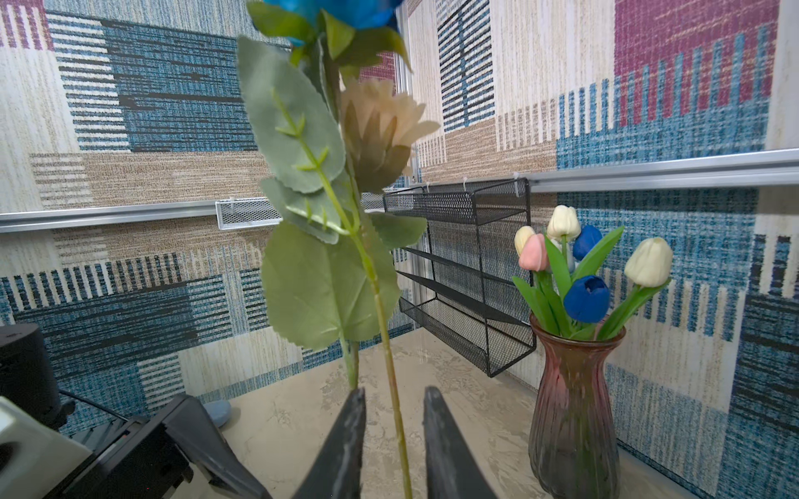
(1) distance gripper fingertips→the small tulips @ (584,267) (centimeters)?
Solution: 30.1 centimeters
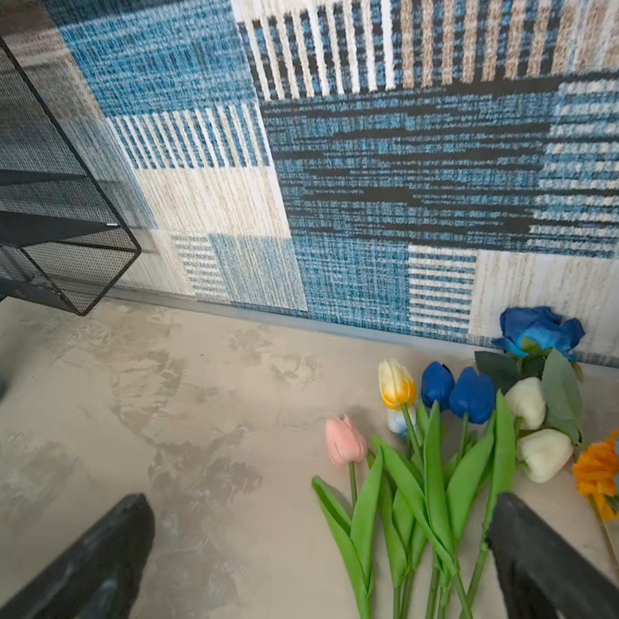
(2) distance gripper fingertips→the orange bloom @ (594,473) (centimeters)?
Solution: 27.8 centimeters
